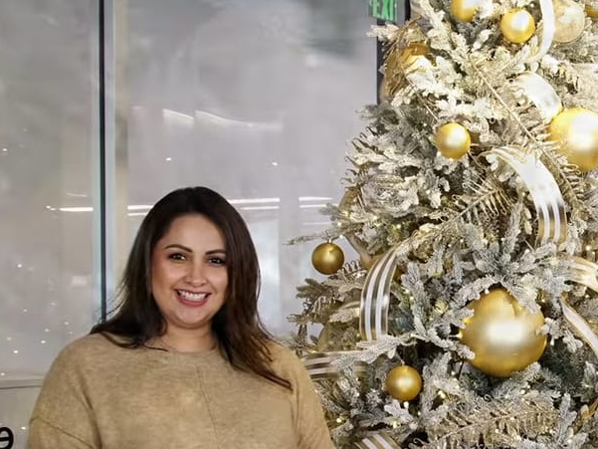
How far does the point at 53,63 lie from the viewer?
3.43 m

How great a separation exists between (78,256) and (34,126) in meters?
0.35

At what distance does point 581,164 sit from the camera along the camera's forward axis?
2364 millimetres

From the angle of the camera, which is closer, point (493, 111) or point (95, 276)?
point (493, 111)

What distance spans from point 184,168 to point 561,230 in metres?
1.49

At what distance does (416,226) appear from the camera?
2483 millimetres

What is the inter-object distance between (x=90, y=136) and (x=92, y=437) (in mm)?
1881

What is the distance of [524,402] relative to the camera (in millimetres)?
2333

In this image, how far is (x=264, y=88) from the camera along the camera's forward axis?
376cm

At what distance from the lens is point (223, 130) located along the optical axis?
3678 mm

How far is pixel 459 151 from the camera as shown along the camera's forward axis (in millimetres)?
2309

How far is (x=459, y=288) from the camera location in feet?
7.80

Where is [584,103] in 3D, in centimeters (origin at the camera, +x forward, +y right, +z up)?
(245, 55, 24)

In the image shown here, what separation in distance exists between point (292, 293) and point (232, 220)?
1925 mm

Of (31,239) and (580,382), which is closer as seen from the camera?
(580,382)

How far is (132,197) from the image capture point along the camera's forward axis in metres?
3.50

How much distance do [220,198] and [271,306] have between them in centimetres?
187

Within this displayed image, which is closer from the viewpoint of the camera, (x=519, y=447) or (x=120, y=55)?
(x=519, y=447)

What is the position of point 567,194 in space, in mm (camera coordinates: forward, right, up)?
(2388, 506, 57)

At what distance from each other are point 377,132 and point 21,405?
1306mm

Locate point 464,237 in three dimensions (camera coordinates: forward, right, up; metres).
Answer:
(2.36, 0.31, -0.02)
